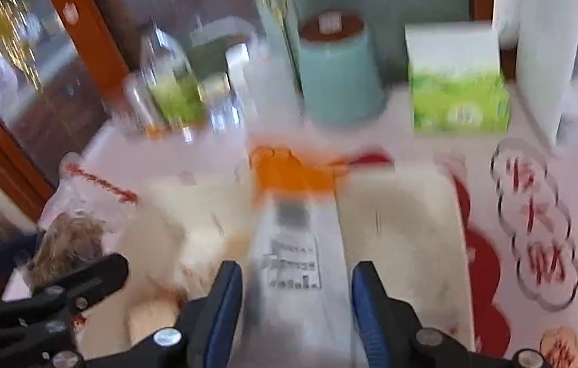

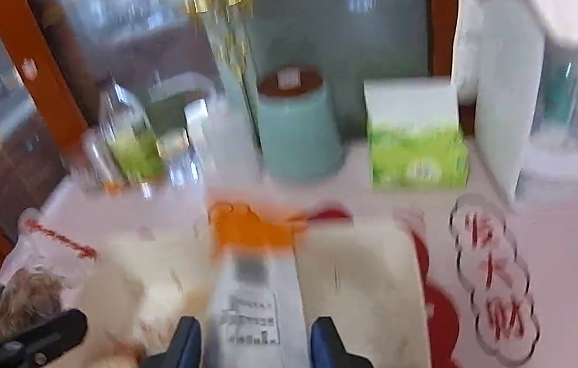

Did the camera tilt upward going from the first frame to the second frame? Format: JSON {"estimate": "yes"}
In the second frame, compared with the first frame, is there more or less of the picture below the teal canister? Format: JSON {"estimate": "less"}
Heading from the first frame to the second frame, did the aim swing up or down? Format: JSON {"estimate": "up"}
